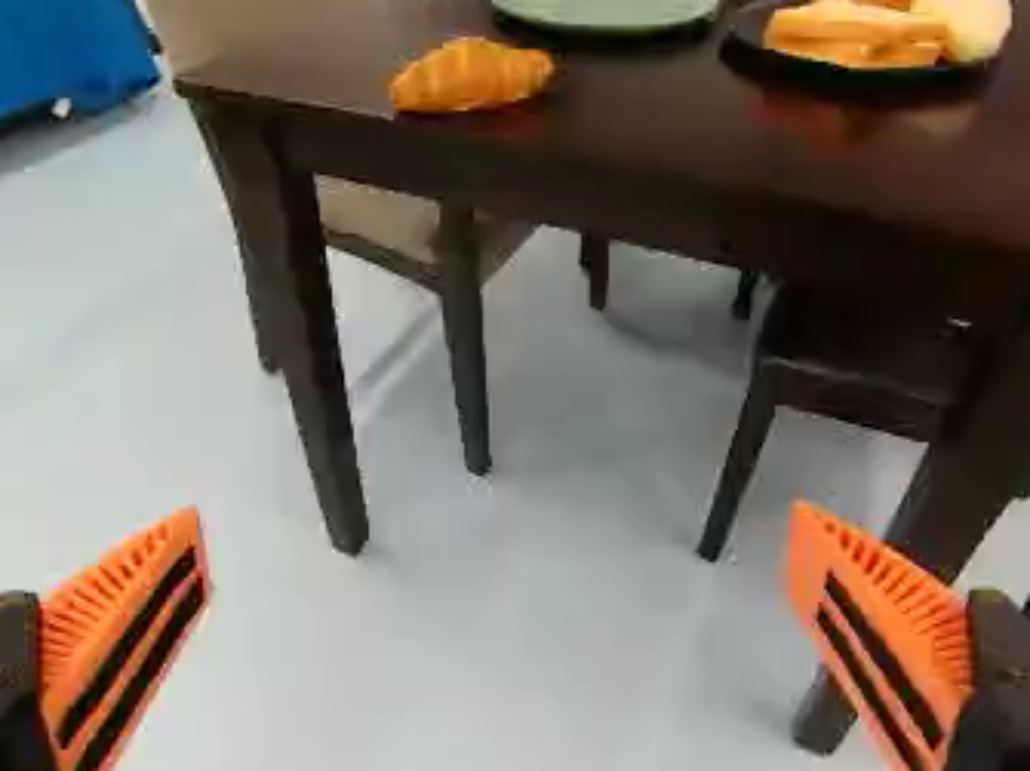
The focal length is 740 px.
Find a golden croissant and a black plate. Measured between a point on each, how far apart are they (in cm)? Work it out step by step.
Golden croissant: pixel (471, 78), depth: about 57.5 cm
Black plate: pixel (957, 78), depth: about 63.1 cm
Difference in the image plane: about 41.6 cm
Depth difference = 63.1 - 57.5 = 5.6 cm
Total distance = sqrt(difference in the image plane^2 + depth difference^2) = sqrt(41.6^2 + 5.6^2) = 42.0 cm
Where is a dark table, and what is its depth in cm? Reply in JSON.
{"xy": [711, 170], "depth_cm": 51.5}
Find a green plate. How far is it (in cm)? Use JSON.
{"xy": [601, 1], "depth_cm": 83.2}
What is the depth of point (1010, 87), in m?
0.610
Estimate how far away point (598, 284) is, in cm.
152.6
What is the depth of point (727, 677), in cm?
95.1
